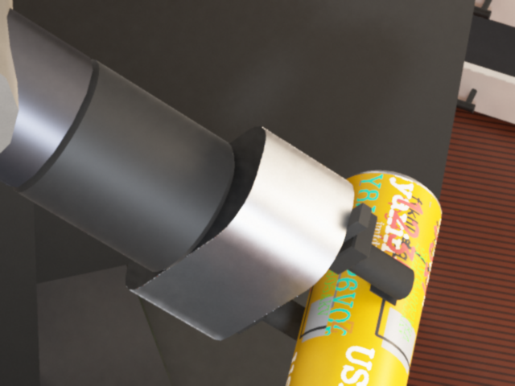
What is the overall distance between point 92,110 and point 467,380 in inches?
58.02

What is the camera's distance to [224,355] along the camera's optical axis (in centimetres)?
130.0

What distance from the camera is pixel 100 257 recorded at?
122.1 centimetres

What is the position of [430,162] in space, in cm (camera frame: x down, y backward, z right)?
(-1.9, -125.6, 10.8)

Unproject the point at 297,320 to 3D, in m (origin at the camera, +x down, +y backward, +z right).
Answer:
(0.060, -0.955, 0.019)

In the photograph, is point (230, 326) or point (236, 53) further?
point (236, 53)

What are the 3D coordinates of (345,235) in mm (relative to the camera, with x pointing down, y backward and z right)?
(19, -889, 39)

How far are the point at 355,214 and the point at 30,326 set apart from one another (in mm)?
371

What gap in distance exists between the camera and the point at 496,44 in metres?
2.63

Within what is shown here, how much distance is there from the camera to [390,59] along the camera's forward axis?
1176 millimetres

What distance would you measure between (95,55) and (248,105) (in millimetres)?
110

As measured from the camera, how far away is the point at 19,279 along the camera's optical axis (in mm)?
1170

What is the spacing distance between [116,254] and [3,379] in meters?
0.10

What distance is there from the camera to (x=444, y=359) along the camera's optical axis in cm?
229.4

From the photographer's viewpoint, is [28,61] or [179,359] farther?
[179,359]

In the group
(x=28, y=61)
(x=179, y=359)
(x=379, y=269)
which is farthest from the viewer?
(x=179, y=359)

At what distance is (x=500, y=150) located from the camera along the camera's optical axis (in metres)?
2.52

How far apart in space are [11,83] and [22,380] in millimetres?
446

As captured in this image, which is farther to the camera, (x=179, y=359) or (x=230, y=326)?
(x=179, y=359)

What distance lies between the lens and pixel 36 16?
1.06m

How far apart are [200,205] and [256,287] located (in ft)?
0.16

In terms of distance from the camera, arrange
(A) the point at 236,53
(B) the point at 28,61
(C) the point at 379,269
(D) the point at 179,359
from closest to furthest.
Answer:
(B) the point at 28,61, (C) the point at 379,269, (A) the point at 236,53, (D) the point at 179,359

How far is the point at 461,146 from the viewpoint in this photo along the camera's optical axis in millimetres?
2526
